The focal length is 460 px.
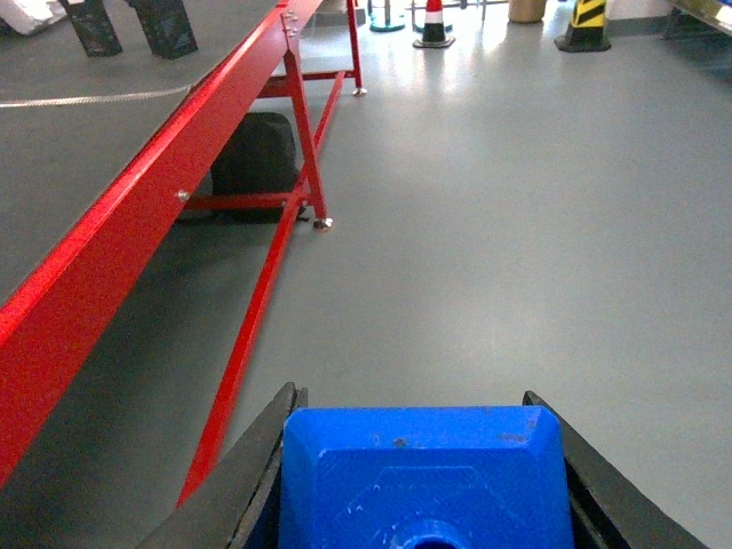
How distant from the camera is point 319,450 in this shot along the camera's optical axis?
0.217 feet

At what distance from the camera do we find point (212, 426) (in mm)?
1072

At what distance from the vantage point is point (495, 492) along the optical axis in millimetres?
65

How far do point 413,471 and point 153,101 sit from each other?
0.928 metres

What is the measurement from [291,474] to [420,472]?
18 millimetres

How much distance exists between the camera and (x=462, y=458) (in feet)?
0.211

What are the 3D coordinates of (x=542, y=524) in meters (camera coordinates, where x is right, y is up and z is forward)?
(0.023, -0.033, 0.064)

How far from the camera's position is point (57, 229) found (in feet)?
1.771

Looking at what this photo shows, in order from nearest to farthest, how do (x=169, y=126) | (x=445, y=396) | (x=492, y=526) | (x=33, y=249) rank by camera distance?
1. (x=492, y=526)
2. (x=33, y=249)
3. (x=169, y=126)
4. (x=445, y=396)

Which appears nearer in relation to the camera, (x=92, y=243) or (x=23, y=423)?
(x=23, y=423)

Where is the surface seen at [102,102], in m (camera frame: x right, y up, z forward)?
(-0.500, 0.337, 0.842)

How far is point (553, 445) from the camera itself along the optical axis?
0.223 ft

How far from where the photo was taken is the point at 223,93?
2.932 feet

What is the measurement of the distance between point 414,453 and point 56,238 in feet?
1.954

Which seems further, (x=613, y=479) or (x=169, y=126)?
(x=169, y=126)

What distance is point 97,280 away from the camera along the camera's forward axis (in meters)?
0.540

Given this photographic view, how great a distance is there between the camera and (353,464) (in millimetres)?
65

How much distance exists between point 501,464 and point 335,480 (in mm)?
23

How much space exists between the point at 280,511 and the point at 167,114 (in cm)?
84.0

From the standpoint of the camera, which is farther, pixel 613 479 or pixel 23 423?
pixel 23 423

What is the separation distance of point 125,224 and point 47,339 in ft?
0.615

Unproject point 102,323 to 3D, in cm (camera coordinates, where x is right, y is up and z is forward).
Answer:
(-32.2, -4.4, 54.2)

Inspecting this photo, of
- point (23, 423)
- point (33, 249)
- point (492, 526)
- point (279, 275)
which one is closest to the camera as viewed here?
point (492, 526)
